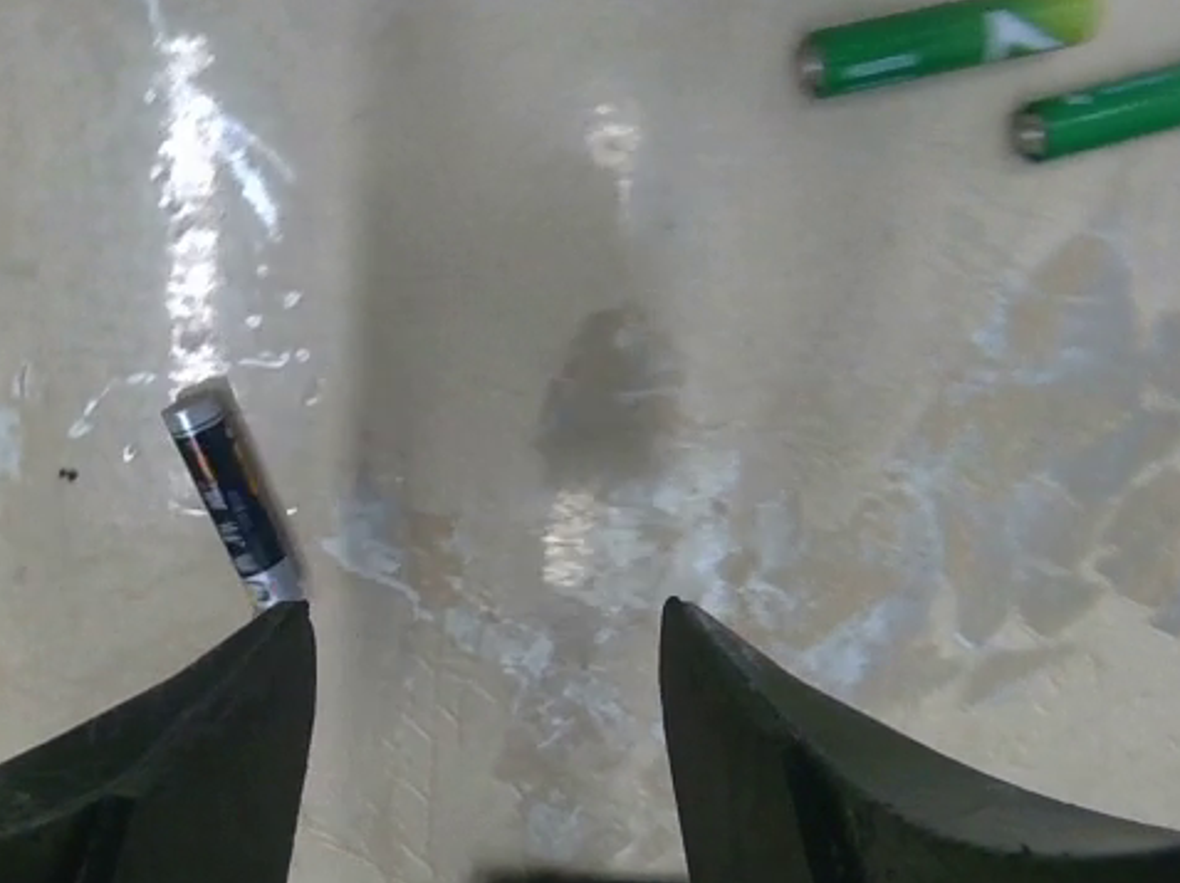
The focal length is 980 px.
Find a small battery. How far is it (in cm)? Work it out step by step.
Pixel: (1032, 18)
Opposite edges: (798, 69), (1096, 6)
Size in pixels = √((1096 - 798)² + (69 - 6)²) = 305 px
Physical size ≈ 4.6 cm
Depth = focal length · physical size / size in pixels = 980 · 4.6 / 305 = 14.8 cm
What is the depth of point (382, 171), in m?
0.16
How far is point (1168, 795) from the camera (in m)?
0.22
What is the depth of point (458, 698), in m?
0.20
